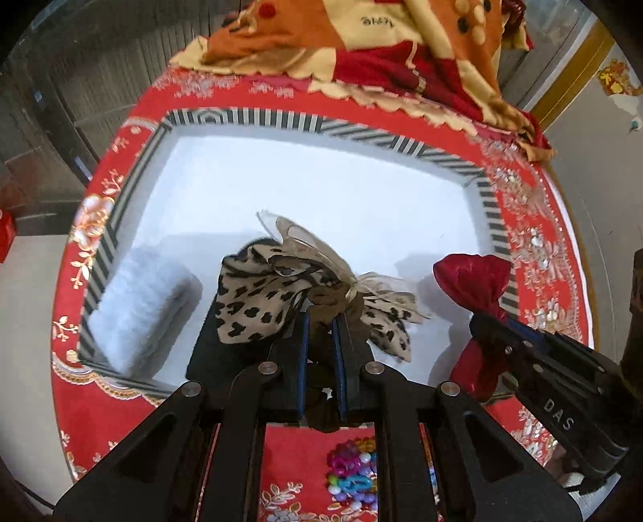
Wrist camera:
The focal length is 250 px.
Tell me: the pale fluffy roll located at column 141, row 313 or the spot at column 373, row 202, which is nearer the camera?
The pale fluffy roll located at column 141, row 313

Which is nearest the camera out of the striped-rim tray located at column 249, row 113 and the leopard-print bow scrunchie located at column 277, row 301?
The leopard-print bow scrunchie

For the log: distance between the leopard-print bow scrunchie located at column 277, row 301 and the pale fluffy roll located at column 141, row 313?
8.5 centimetres

